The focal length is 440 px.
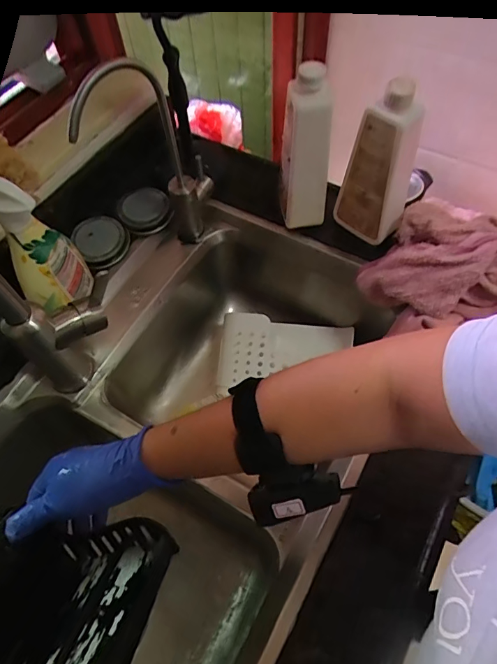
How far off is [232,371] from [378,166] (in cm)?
34.5

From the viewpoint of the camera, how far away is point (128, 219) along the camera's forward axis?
0.66 meters

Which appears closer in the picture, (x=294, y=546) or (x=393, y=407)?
(x=393, y=407)

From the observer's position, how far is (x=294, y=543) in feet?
1.48

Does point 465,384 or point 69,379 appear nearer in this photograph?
point 465,384

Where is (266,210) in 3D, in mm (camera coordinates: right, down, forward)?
(30, -200, 729)

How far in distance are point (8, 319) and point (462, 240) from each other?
490mm

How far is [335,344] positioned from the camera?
0.70 metres

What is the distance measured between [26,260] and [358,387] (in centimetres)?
39.1

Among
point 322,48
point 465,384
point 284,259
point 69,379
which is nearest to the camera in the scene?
point 465,384

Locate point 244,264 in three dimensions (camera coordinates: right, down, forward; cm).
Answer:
(-0.6, -10.8, 71.3)

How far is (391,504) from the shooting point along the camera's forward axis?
0.44 m

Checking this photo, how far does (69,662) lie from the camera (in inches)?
12.04

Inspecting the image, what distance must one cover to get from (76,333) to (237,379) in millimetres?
263

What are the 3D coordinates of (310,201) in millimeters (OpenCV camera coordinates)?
(85, -180, 612)

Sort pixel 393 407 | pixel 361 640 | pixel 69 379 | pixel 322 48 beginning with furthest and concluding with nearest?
pixel 322 48
pixel 69 379
pixel 361 640
pixel 393 407

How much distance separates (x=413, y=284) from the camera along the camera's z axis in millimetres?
525

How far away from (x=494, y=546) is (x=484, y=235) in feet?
1.25

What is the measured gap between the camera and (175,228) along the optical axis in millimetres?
675

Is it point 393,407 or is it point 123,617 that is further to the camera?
point 123,617

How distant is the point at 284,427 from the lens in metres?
0.30

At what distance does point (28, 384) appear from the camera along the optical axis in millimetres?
549

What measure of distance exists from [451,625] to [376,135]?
49.2 cm
